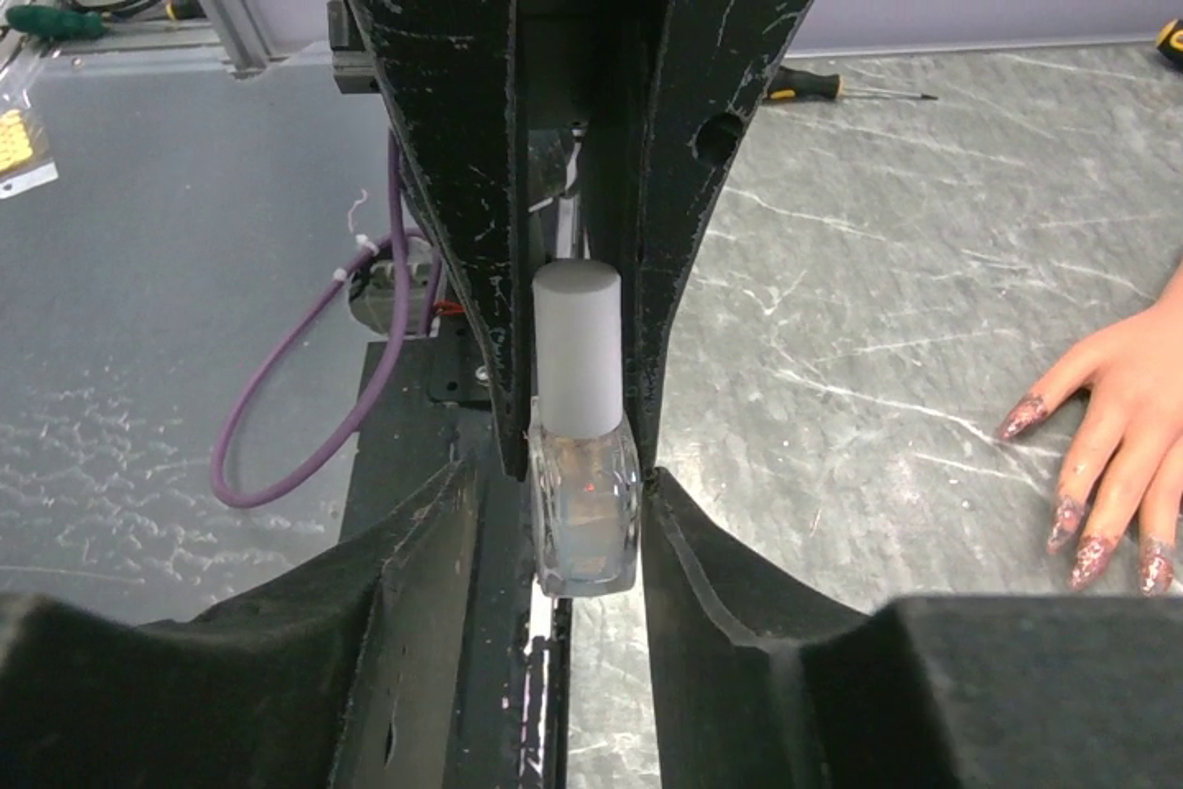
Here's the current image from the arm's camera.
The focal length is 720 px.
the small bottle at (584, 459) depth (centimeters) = 13.5
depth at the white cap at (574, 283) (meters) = 0.122
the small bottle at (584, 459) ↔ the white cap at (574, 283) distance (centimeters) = 3.4
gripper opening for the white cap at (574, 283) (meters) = 0.015
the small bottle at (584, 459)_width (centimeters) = 1.9
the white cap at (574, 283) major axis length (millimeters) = 33
